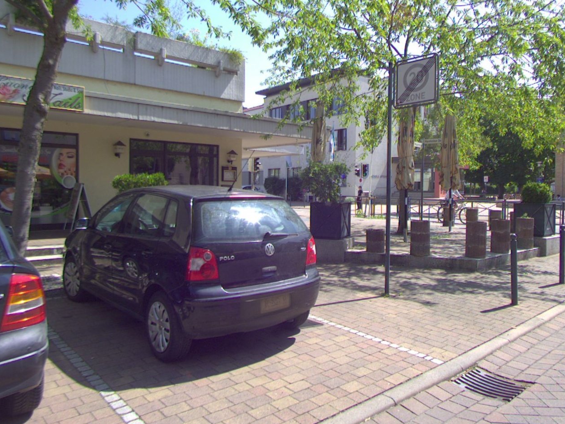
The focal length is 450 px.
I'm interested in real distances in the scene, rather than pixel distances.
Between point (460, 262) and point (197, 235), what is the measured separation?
222 inches

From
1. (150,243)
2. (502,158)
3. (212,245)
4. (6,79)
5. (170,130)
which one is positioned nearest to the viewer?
(212,245)

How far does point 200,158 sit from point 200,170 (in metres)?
0.41

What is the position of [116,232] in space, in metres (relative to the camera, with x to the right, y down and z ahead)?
(-1.76, 0.20, 4.80)

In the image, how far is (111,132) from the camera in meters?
12.1

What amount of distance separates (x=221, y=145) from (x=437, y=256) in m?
8.37

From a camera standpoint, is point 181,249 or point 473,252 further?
point 473,252

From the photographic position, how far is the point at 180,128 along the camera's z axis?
1262 centimetres

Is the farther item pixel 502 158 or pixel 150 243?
pixel 502 158

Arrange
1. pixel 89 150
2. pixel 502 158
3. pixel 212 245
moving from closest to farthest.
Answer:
pixel 212 245, pixel 89 150, pixel 502 158

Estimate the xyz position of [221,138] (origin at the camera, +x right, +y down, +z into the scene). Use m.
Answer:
(-1.95, -2.26, 14.31)

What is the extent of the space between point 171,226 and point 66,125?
8.93 meters

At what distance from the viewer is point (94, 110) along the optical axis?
9.84 m

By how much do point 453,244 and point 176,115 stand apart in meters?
7.11

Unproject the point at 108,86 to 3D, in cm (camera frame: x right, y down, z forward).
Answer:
(-469, -326, 1205)

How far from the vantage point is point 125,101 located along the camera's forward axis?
10.3 meters

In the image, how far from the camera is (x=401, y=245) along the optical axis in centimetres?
930

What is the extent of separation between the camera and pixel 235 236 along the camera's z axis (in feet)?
13.2

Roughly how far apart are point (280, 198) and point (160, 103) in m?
7.34

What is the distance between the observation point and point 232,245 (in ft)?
12.6

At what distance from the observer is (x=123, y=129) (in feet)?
40.5

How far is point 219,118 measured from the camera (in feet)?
38.9

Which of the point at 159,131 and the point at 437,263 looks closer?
the point at 437,263
